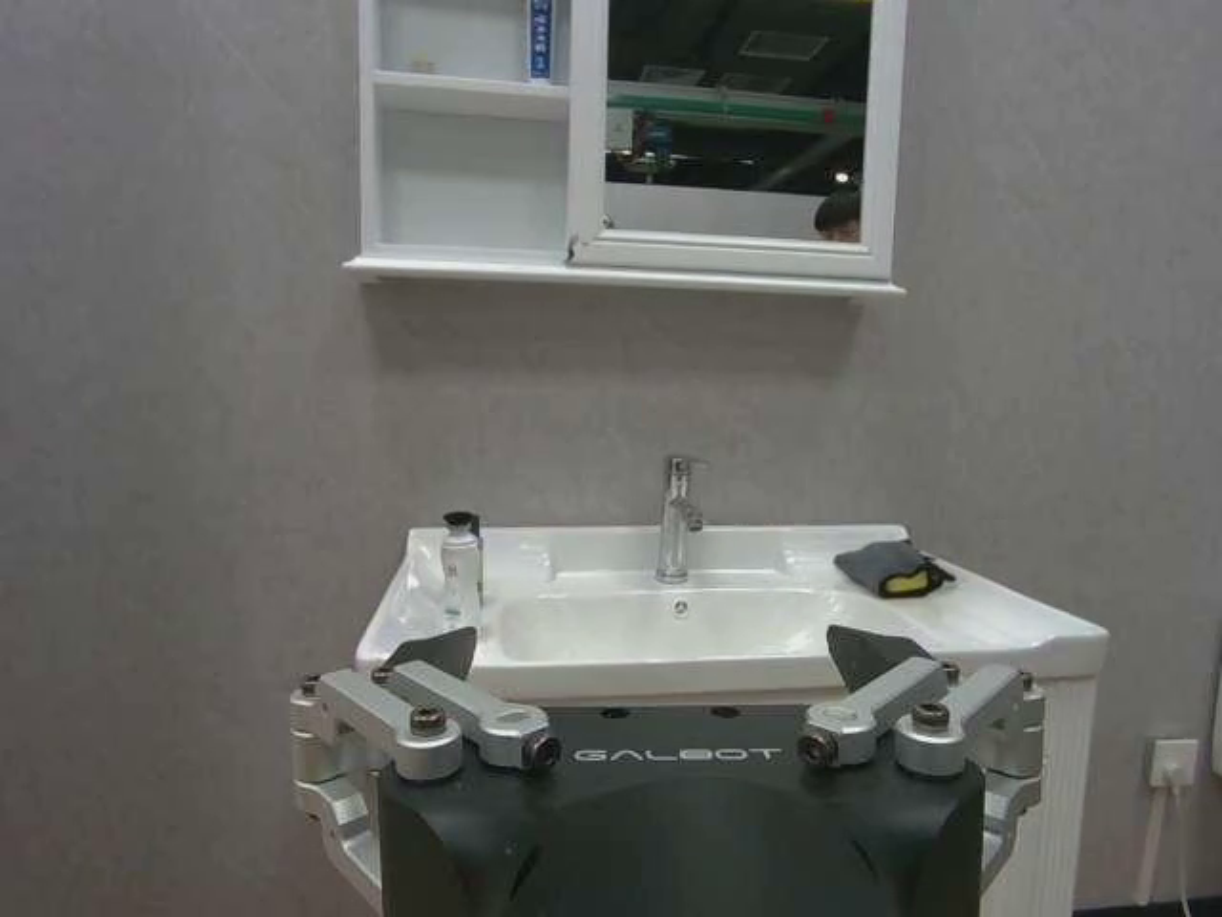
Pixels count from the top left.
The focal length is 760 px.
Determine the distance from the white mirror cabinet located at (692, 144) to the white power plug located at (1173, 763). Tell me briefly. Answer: Best guess: 140.1 centimetres.
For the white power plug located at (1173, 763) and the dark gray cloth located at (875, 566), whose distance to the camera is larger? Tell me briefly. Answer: The white power plug is deeper.
